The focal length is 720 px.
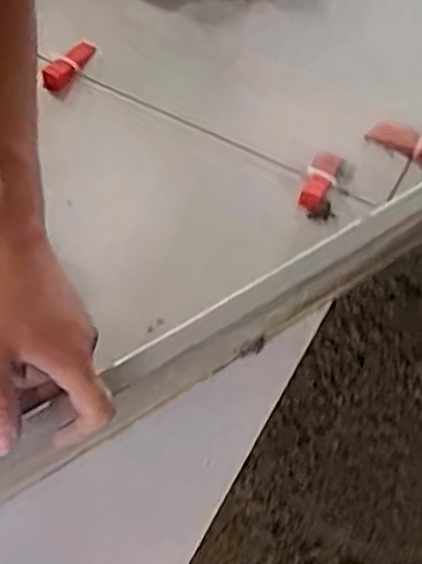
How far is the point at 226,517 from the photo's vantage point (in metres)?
0.53

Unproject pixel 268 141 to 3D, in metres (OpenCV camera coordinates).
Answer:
(0.055, -0.132, 0.693)

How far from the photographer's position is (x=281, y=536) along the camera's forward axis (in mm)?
517

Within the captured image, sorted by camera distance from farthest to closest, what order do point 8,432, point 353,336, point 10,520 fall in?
point 353,336
point 10,520
point 8,432

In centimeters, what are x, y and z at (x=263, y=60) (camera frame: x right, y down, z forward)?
(5.3, -21.6, 72.8)

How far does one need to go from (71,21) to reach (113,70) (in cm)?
7.8

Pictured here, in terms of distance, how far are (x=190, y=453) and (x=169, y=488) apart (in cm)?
3.3

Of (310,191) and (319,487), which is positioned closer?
(319,487)

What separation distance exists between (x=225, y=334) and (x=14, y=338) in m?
0.18

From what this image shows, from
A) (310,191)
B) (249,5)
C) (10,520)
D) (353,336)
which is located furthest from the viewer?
(249,5)

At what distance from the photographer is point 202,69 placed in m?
0.74

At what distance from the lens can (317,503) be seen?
1.735 ft

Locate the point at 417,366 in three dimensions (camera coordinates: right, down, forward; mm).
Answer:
(171, 70, 578)

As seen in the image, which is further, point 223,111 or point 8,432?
point 223,111

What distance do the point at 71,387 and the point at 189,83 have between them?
39.0cm

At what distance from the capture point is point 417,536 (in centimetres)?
51.3

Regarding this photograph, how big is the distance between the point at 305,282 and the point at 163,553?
0.23 metres

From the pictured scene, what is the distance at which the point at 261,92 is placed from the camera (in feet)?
2.34

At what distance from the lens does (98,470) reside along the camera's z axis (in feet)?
1.80

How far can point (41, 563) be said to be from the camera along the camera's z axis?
50.6 centimetres

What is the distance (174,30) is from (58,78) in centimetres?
13.2

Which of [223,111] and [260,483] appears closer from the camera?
[260,483]

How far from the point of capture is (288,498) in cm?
53.1
